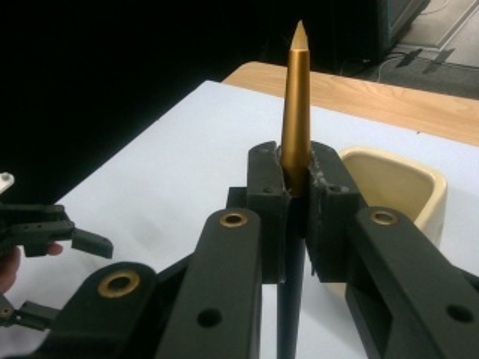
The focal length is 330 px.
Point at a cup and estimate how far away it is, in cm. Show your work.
Position in the image: (400, 186)
Endpoints: (342, 149), (443, 212)
Size in the image = √((443 - 342)² + (212 - 149)²) = 119 px
Actual size ≈ 7.9 cm
Depth = focal length · actual size / size in the image = 330 · 7.9 / 119 = 21.9 cm
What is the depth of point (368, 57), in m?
1.618
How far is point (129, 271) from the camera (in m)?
0.061
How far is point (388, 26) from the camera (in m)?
1.602
